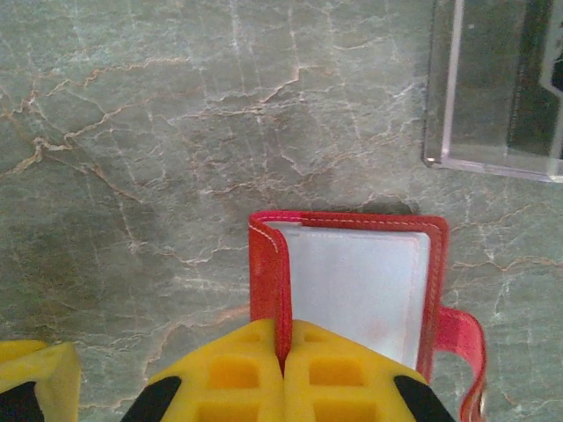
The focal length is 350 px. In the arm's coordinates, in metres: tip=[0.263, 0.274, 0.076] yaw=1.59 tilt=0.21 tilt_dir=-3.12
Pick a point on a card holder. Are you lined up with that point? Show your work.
Card holder: at (352, 272)
Where the gripper would land: (286, 264)
Gap right in the picture ≈ 0.028 m
Gap up in the picture ≈ -0.005 m
Picture right, in the arm's axes = (cos(yaw), sin(yaw)) = (cos(1.59), sin(1.59)) = (-0.019, 1.000)
Picture up, in the arm's axes = (-sin(yaw), cos(yaw)) = (-1.000, -0.019)
Move = gap right × picture right + gap up × picture up = 0.028 × (-0.019, 1.000) + (-0.005) × (-1.000, -0.019) = (0.004, 0.028) m
Goal = tip + move = (0.263, 0.274) + (0.004, 0.028) = (0.267, 0.302) m
Length of the move = √(0.004² + 0.028²) = 0.028 m
Lined up (within 0.02 m)? 0.028 ≥ 0.02, so no
